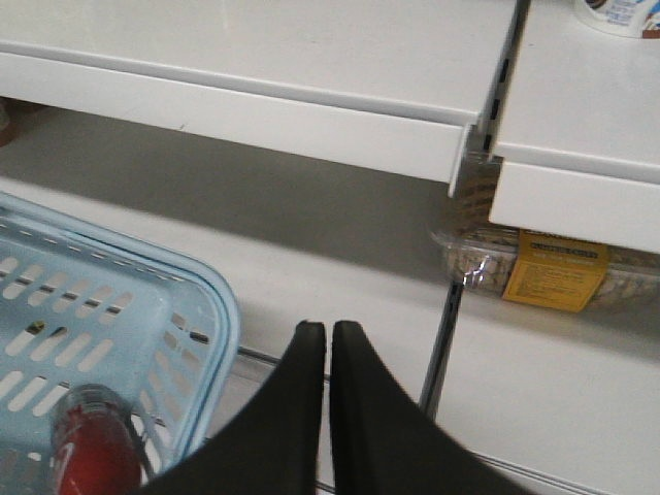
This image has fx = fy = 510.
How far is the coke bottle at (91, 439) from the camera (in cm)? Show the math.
True span ≈ 6.1 cm
Edges: (51, 439), (139, 439)
Apparent span = 139 - 51 = 88 px
Distance from the camera = focal length × true span / apparent span = 510 × 6.1 / 88 = 35.4 cm
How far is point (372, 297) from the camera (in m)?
0.544
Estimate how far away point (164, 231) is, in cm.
63.3
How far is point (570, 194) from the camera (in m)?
0.214
